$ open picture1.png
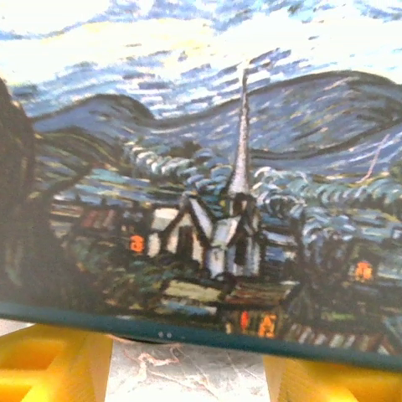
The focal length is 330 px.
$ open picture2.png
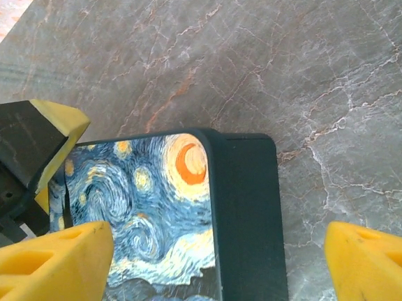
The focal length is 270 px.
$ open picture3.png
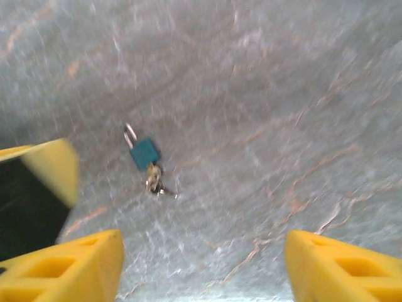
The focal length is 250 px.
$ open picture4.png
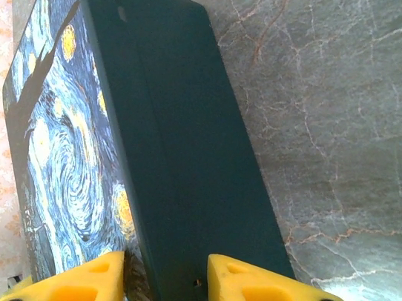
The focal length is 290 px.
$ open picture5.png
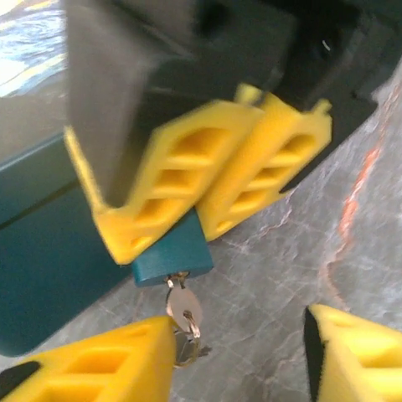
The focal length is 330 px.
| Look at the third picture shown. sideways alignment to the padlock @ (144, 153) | left by 5.8 cm |
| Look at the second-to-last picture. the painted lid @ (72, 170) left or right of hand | left |
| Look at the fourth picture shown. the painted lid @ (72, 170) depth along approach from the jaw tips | 3.5 cm |
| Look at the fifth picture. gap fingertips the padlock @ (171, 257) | 2.8 cm |
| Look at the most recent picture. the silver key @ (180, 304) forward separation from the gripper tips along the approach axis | 0.6 cm |
